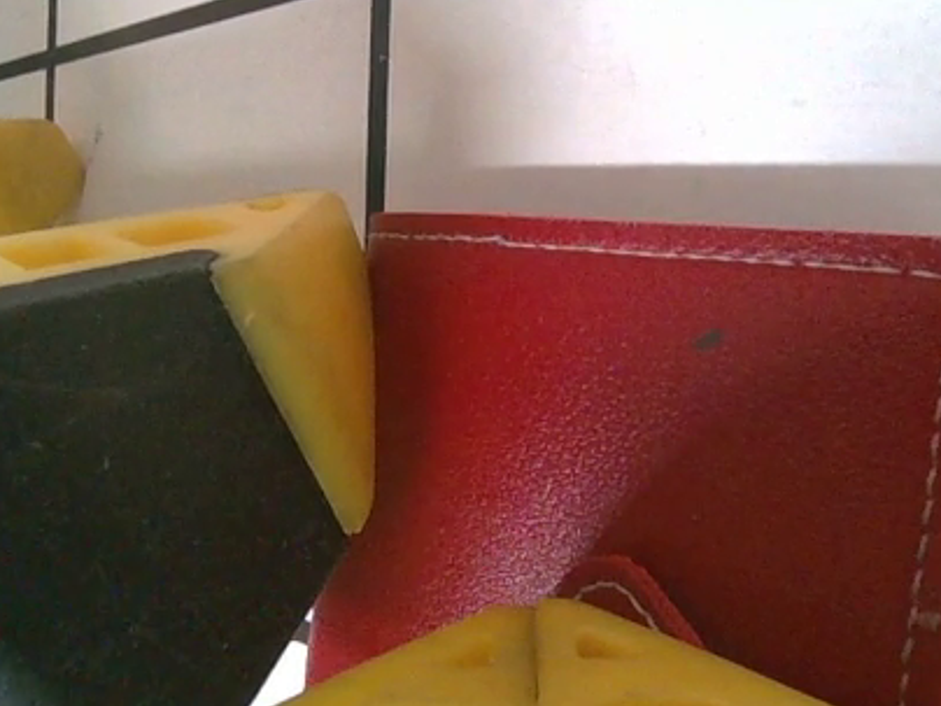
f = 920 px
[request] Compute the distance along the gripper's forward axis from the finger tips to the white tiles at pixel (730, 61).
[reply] 2.8 cm
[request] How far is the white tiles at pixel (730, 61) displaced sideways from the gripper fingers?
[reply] 1.9 cm to the right
